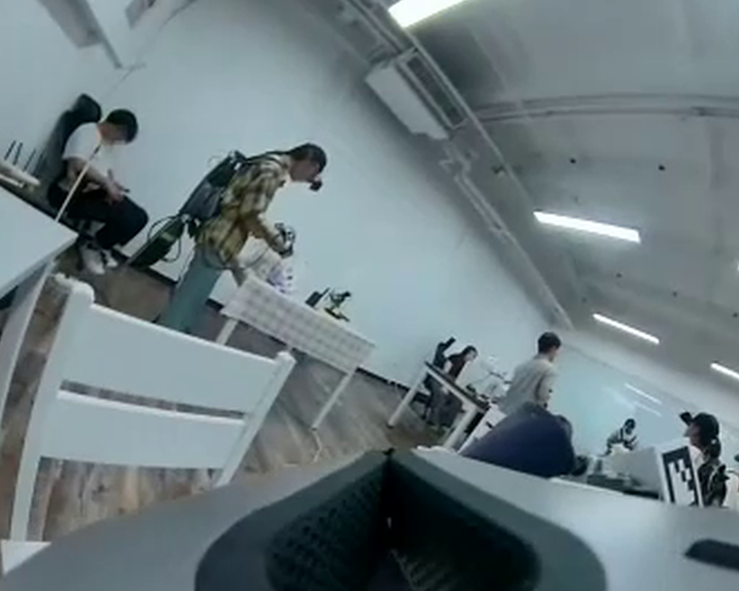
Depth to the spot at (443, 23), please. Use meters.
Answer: Around 2.482m
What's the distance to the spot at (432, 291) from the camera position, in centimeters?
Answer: Around 456.8cm
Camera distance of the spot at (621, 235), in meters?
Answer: Around 2.701m
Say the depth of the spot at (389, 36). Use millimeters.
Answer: Around 2616mm
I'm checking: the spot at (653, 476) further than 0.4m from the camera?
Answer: No
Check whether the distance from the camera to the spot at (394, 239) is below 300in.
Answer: Yes
